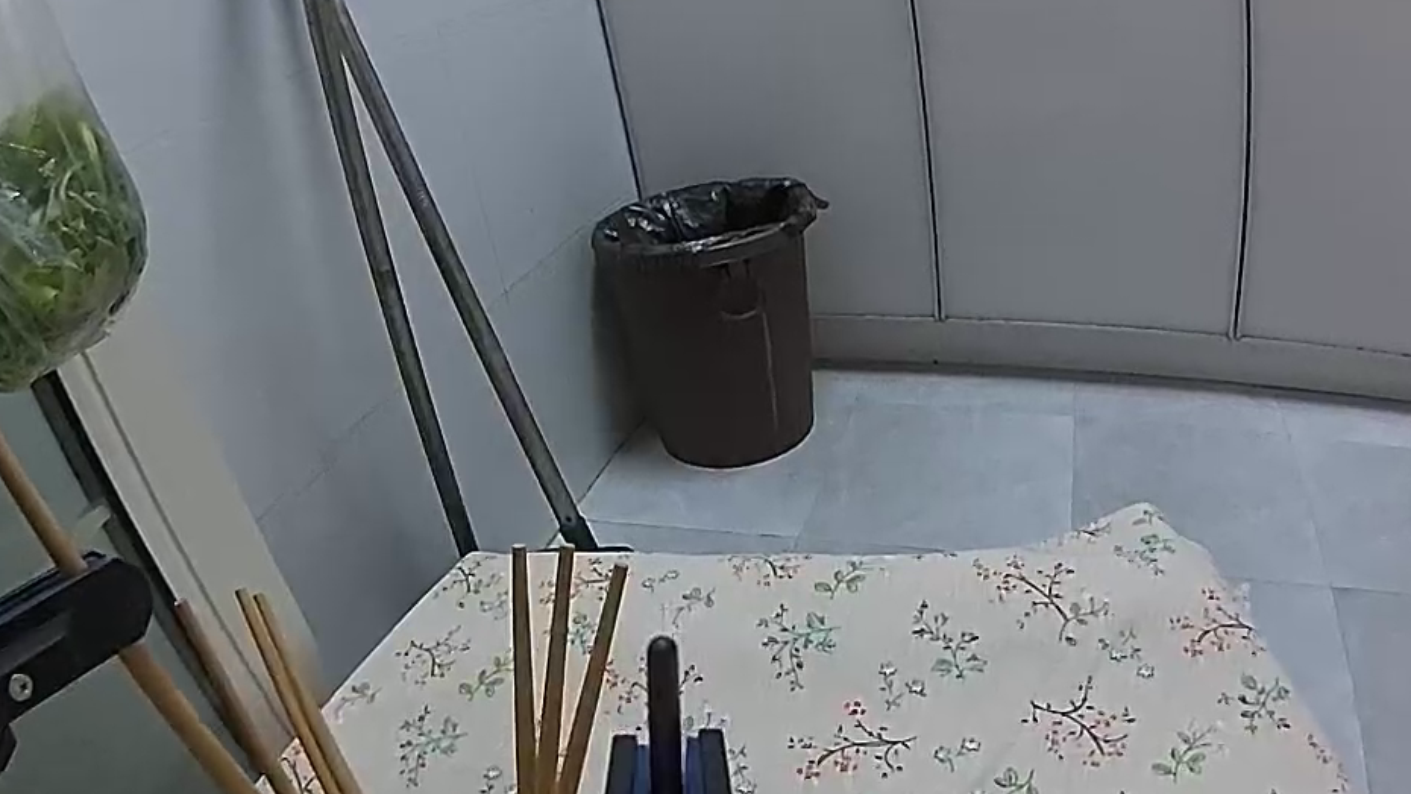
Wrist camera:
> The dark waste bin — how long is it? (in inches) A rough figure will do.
14
